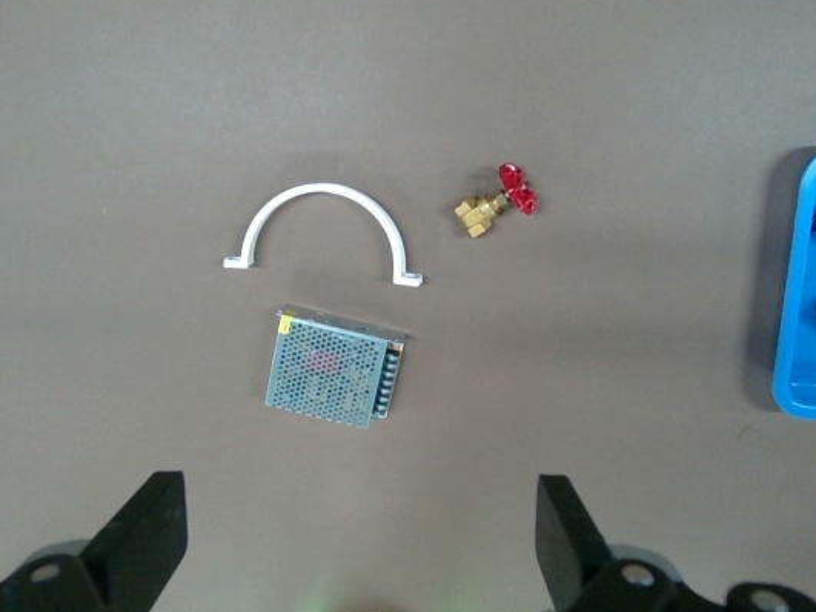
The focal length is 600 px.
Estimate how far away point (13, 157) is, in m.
0.616
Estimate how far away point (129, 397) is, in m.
0.663
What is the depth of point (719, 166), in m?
0.564
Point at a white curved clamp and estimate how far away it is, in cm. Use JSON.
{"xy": [237, 263], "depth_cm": 59.5}
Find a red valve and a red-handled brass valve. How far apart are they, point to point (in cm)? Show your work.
Red valve: pixel (521, 197), depth ≈ 54.5 cm
Red-handled brass valve: pixel (477, 212), depth ≈ 56.7 cm
Gap across the image ≈ 4.0 cm
Depth gap = 56.7 - 54.5 = 2.2 cm
Distance = √(gap across the image² + depth gap²) = √(4.0² + 2.2²) = 4.6 cm
